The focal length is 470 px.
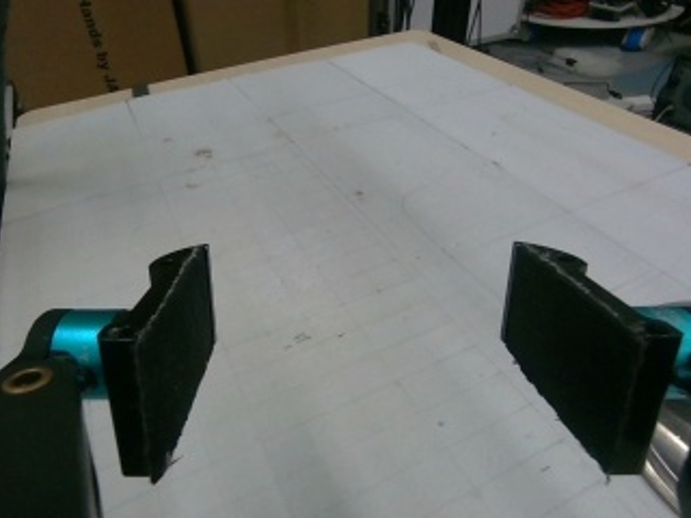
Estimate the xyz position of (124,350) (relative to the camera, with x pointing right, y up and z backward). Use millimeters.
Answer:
(-32, -13, -66)

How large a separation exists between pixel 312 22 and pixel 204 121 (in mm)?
1682

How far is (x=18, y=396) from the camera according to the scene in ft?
0.191

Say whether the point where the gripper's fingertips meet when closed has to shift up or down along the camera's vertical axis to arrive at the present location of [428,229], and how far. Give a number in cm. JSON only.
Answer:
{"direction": "up", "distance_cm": 2.6}

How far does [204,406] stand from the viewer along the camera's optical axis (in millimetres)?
223

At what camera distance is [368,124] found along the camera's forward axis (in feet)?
1.497

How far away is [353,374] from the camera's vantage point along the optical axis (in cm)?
23.7

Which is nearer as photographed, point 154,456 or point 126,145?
point 154,456

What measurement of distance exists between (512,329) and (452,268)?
191 millimetres

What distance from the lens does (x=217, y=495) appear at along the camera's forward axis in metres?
0.192

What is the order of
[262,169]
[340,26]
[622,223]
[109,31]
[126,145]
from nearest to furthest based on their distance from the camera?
[622,223], [262,169], [126,145], [109,31], [340,26]

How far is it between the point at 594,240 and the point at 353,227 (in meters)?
0.157

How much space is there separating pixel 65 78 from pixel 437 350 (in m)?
1.920

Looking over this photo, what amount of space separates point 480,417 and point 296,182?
23.2cm

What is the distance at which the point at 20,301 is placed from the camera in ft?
0.912

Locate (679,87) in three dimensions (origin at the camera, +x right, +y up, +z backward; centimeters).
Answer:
(99.4, 51.4, -147.4)

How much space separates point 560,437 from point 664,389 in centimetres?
16.2

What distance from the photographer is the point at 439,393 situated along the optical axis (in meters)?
0.229

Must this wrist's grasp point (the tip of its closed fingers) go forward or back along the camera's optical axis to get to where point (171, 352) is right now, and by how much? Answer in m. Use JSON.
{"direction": "back", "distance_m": 0.034}

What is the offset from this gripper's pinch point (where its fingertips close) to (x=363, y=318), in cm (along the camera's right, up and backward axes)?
(1.0, -2.7, -15.3)

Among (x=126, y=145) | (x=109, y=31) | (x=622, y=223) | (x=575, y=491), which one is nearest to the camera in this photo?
(x=575, y=491)

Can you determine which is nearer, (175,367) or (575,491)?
(175,367)

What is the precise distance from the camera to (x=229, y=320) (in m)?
0.265

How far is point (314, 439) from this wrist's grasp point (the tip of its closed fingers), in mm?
124

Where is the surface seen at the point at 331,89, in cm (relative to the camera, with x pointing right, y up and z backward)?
(-1.7, 19.1, -52.9)

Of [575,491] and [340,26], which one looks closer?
[575,491]

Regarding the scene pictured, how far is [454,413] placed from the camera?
22.1 cm
